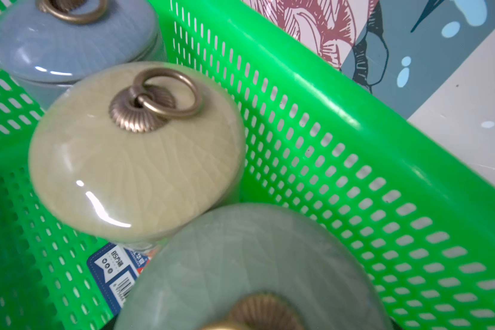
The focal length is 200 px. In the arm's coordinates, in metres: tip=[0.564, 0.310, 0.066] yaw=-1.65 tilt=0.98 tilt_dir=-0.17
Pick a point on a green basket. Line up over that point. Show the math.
Green basket: at (441, 240)
Where the gripper would land: (250, 292)
Gap right in the picture ≈ 0.074 m
Gap up in the picture ≈ 0.018 m
Picture right, in the arm's axes = (cos(yaw), sin(yaw)) = (cos(-1.65), sin(-1.65)) = (-0.079, -0.997)
Picture up, in the arm's axes = (-sin(yaw), cos(yaw)) = (0.997, -0.079)
Move = gap right · picture right + gap up · picture up = 0.074 · (-0.079, -0.997) + 0.018 · (0.997, -0.079) = (0.012, -0.075) m
Target = tip + move = (0.564, 0.310) + (0.012, -0.075) = (0.576, 0.235) m
Distance to move = √(0.012² + (-0.075)²) = 0.076 m
Already lined up (within 0.02 m)? 0.076 ≥ 0.02, so no
